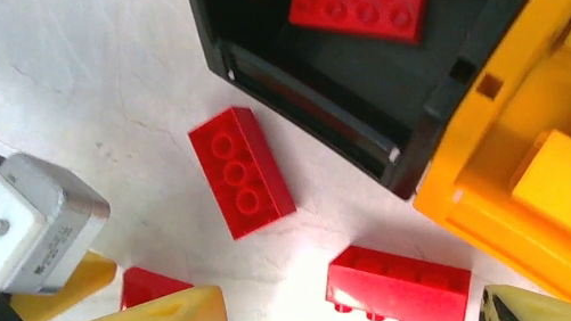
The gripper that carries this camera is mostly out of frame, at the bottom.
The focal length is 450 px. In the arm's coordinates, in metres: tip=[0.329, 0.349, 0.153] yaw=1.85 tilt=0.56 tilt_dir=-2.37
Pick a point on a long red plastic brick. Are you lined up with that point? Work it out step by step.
Long red plastic brick: at (416, 293)
Where the gripper would land: (427, 217)
Error right in the image ≈ -0.002 m
Error up in the image ≈ -0.029 m
Image right, in the arm's axes = (cos(yaw), sin(yaw)) = (cos(1.85), sin(1.85)) = (-0.276, 0.961)
Image up, in the arm's axes = (-sin(yaw), cos(yaw)) = (-0.961, -0.276)
Move = error right × image right + error up × image up = -0.002 × (-0.276, 0.961) + (-0.029) × (-0.961, -0.276) = (0.028, 0.006) m
Target = tip + move = (0.329, 0.349) + (0.028, 0.006) = (0.357, 0.355) m
Distance to move = √(0.028² + 0.006²) = 0.029 m
Lined up (within 0.02 m)? 0.029 ≥ 0.02, so no
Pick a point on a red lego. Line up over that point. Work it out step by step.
Red lego: at (244, 177)
Where the gripper would land: (427, 217)
Error right in the image ≈ -0.092 m
Error up in the image ≈ 0.021 m
Image right, in the arm's axes = (cos(yaw), sin(yaw)) = (cos(1.85), sin(1.85)) = (-0.276, 0.961)
Image up, in the arm's axes = (-sin(yaw), cos(yaw)) = (-0.961, -0.276)
Move = error right × image right + error up × image up = -0.092 × (-0.276, 0.961) + 0.021 × (-0.961, -0.276) = (0.005, -0.094) m
Target = tip + move = (0.329, 0.349) + (0.005, -0.094) = (0.334, 0.255) m
Distance to move = √(0.005² + (-0.094)²) = 0.094 m
Lined up already (within 0.02 m)? 0.094 ≥ 0.02, so no
